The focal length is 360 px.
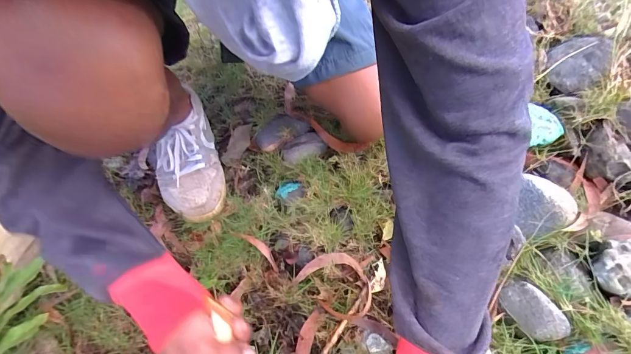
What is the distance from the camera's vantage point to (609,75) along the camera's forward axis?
49.5 centimetres

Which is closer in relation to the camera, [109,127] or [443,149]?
[109,127]

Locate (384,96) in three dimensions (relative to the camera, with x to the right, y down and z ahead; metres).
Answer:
(0.066, -0.078, 0.343)

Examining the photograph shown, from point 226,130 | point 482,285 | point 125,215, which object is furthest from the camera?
point 226,130

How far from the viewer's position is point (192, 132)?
1.859ft

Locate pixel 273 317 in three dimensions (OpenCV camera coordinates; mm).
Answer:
(-61, 204, 517)

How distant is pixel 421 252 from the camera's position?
0.307m

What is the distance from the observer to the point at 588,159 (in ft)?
1.565

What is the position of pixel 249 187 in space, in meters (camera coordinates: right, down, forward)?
(-0.112, 0.018, 0.605)

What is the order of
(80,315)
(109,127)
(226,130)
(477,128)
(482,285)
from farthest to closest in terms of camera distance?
(226,130) > (80,315) > (482,285) > (477,128) > (109,127)

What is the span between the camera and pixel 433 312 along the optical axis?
0.997 feet

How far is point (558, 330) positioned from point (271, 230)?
0.385 meters

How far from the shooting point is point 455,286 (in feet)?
0.963

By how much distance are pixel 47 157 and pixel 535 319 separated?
0.556 metres

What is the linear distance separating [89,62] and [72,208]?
207 mm

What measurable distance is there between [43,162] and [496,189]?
40.5 cm

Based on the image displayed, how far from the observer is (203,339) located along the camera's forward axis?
33.9 centimetres

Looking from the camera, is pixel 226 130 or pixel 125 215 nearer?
pixel 125 215

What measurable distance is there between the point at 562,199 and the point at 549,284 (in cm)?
10.8

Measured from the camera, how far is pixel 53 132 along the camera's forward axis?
0.717 feet

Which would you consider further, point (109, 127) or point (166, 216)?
point (166, 216)

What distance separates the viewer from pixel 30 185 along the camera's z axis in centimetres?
33.6

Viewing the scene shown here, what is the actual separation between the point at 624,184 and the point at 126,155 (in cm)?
78.1
